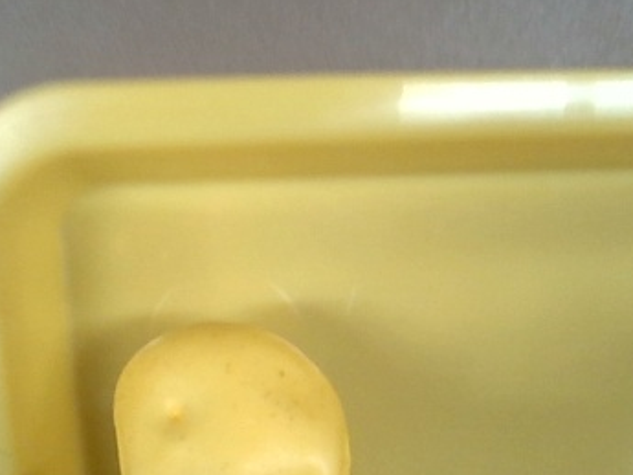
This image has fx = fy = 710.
**Question:** Camera-to-spot at pixel <24, 288> range?
Options: 9 cm | 38 cm | 19 cm | 77 cm
**Answer:** 19 cm

**Question:** Is the spot at pixel <30, 309> nearer the camera than the spot at pixel <123, 459> is?
Options: No | Yes
**Answer:** No

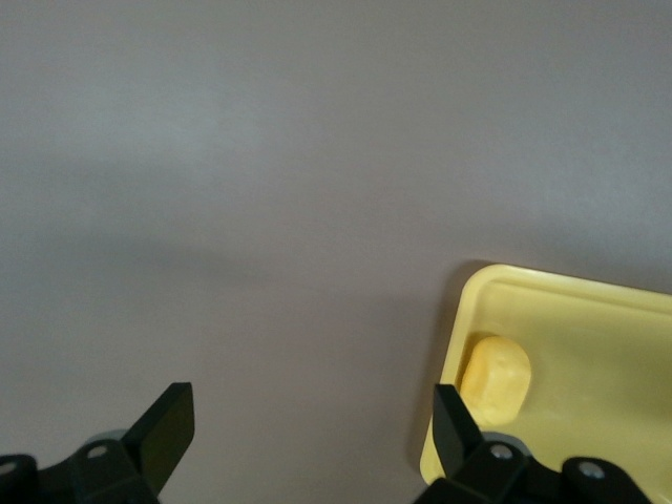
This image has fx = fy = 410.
**Question:** Camera-to-potato seen at <494, 378> range?
Options: 22 cm | 39 cm
**Answer:** 39 cm

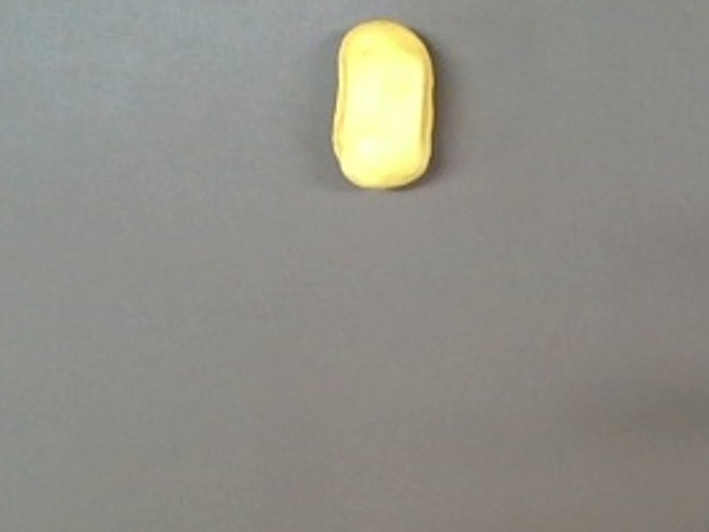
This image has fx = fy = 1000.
**Question:** Camera-to-spot at pixel <571, 363> range?
Options: 61 cm | 41 cm
**Answer:** 61 cm

